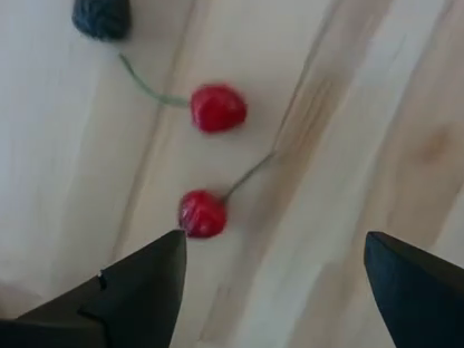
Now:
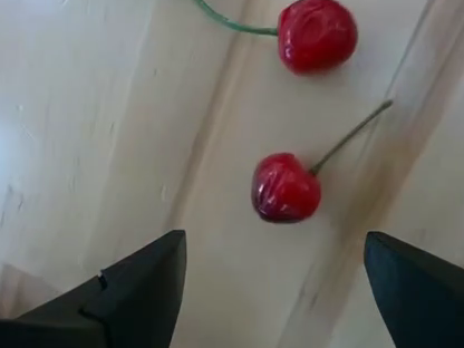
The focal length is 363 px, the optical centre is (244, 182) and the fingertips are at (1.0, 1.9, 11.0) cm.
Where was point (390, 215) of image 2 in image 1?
[280, 228]
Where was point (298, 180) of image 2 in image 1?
[210, 208]
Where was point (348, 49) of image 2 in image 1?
[241, 119]
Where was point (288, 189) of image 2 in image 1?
[202, 215]
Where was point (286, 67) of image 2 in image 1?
[197, 129]
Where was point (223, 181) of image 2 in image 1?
[157, 206]
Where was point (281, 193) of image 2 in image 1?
[198, 218]
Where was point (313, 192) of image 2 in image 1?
[222, 216]
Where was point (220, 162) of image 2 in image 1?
[154, 193]
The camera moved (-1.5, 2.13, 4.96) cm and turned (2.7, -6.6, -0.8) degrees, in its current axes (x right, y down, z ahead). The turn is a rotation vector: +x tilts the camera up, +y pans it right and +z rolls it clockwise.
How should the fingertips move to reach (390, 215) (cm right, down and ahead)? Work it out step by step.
Same point in image 1: (280, 228)
Lens distortion: small
With the camera's turn undone = (280, 228) rotated by (-2.7, 6.6, 0.8) degrees = (323, 247)
Parallax in x = 323 - 390 = -67 px
Pixels from centre = 323 - 244 = 79 px
Depth = (focal length · move right - pixels from centre · move ahead) / parallax = (363 · (-1.5) - 79 · 4.96) / (-67) = (-544.5 - 391.84) / (-67) = -936.34 / (-67) = 14.0 cm
Right of the camera = (x - centre x) · depth / focal length = (390 - 244) · 14.0 / 363 = 5.6 cm
Down from the camera = (y - centre y) · depth / focal length = (215 - 182) · 14.0 / 363 = 1.3 cm
Offset = (right, down, depth) - fingertips = (5.6, 1.3, 14.0) - (1.0, 1.9, 11.0) = (4.6, -0.6, 3.0) cm
Between the fingers? no
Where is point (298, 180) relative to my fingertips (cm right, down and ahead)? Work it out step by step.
Same point in image 1: (210, 208)
Lens distortion: small
With the camera's turn undone = (210, 208) rotated by (-2.7, 6.6, 0.8) degrees = (251, 225)
Parallax in x = 251 - 298 = -47 px
Pixels from centre = 251 - 244 = 7 px
Depth = (focal length · move right - pixels from centre · move ahead) / parallax = (363 · (-1.5) - 7 · 4.96) / (-47) = (-544.5 - 34.72) / (-47) = -579.22 / (-47) = 12.3 cm
Right of the camera = (x - centre x) · depth / focal length = (298 - 244) · 12.3 / 363 = 1.8 cm
Down from the camera = (y - centre y) · depth / focal length = (180 - 182) · 12.3 / 363 = -0.1 cm
Offset = (right, down, depth) - fingertips = (1.8, -0.1, 12.3) - (1.0, 1.9, 11.0) = (0.8, -2.0, 1.3) cm
Between the fingers? no
